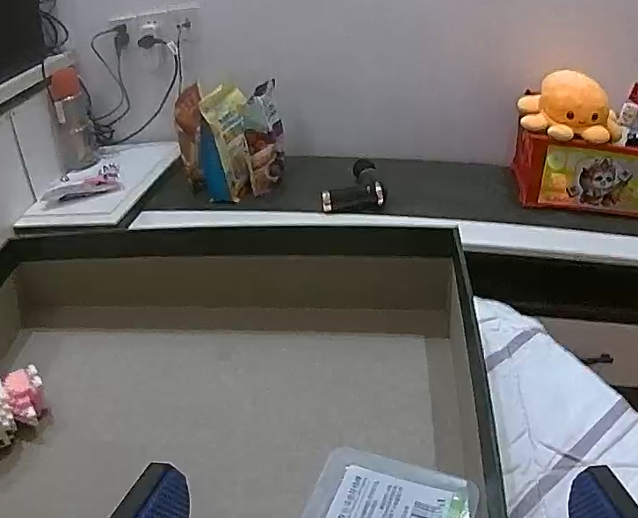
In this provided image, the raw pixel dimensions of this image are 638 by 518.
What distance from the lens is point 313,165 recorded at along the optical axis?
123.8 centimetres

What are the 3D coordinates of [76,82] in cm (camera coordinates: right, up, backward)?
(-60.0, 44.6, -119.9)

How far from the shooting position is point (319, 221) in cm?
102.8

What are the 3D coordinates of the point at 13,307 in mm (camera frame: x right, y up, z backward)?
(-200, -25, -313)

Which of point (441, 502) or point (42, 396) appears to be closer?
point (441, 502)

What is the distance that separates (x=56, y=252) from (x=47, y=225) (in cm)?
87.7

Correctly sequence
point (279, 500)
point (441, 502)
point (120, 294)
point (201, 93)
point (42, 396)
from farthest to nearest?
point (201, 93) > point (120, 294) > point (42, 396) > point (279, 500) > point (441, 502)

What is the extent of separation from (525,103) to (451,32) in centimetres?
23.5

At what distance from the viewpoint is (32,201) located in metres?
1.162

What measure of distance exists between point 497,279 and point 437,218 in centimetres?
16.5

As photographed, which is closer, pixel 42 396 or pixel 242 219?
pixel 42 396

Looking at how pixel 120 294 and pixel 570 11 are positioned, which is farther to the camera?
pixel 570 11

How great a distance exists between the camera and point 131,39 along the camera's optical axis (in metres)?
1.205

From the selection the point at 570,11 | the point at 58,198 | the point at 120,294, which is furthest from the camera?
the point at 58,198

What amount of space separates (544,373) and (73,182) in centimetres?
118.2

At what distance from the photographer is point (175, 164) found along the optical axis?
1286 millimetres

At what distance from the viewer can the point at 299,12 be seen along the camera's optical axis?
112.3 centimetres

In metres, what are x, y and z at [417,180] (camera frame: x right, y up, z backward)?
(0.211, 0.173, -1.156)

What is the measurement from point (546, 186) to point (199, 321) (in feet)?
2.945

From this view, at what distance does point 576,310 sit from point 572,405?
801 mm

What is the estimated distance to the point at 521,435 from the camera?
22.9 cm

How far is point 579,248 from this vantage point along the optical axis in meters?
0.916

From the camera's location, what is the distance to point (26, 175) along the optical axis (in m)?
1.136
